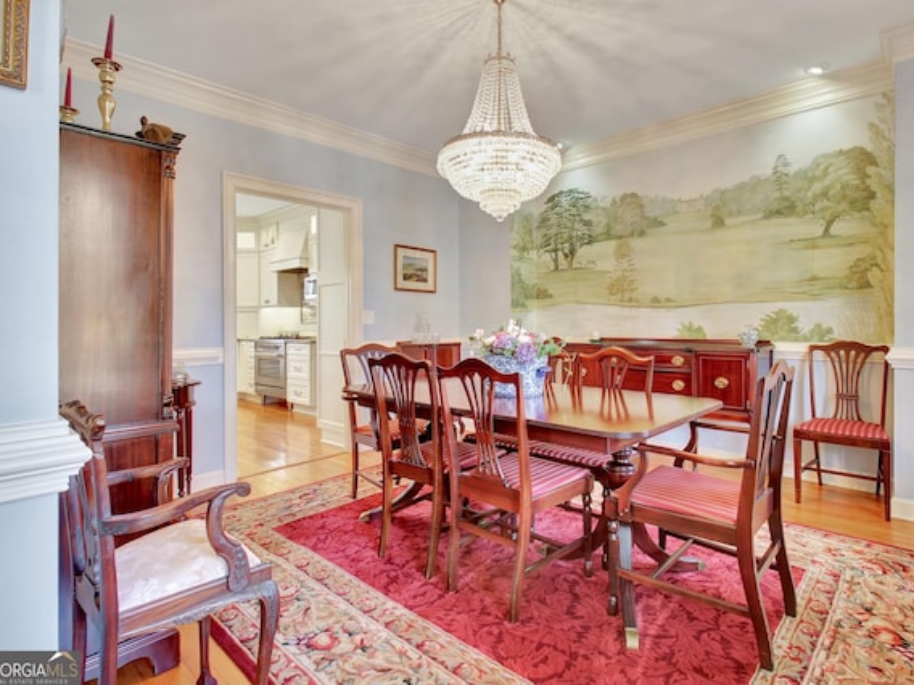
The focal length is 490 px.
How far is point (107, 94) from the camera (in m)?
1.716
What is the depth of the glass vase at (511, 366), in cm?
259.0
